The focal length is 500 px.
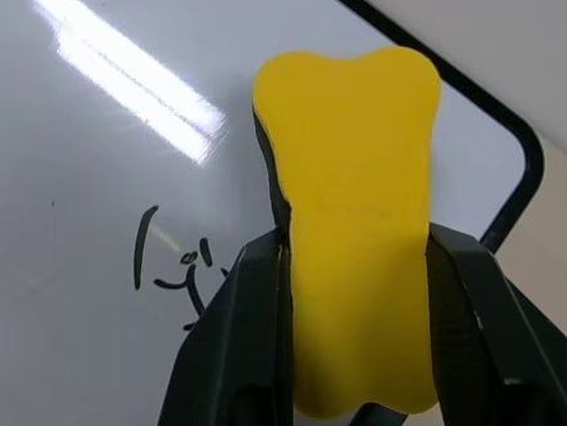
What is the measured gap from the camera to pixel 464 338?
0.237ft

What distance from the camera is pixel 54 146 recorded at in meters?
0.114

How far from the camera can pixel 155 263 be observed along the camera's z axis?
0.371ft

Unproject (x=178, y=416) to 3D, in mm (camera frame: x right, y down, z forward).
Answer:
(-13, 25, 62)

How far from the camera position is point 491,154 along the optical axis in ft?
0.401

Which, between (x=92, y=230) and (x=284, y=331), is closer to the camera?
(x=284, y=331)

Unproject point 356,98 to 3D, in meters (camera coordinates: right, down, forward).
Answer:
(0.015, -0.023, 0.098)

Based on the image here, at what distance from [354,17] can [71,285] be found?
0.306ft

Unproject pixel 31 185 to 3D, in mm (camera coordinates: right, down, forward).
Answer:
(-56, -6, 113)

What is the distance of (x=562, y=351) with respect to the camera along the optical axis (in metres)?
0.066

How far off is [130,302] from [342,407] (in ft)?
0.167

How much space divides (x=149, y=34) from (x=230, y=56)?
0.064 ft

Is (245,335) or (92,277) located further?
(92,277)

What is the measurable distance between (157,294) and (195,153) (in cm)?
3.3

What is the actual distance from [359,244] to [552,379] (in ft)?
0.129

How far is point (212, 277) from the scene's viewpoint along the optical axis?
0.115 meters

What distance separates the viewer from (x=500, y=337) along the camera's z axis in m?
0.066

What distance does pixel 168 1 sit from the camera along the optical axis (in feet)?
0.392

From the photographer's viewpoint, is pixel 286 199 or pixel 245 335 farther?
pixel 286 199

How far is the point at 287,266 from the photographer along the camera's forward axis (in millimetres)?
91
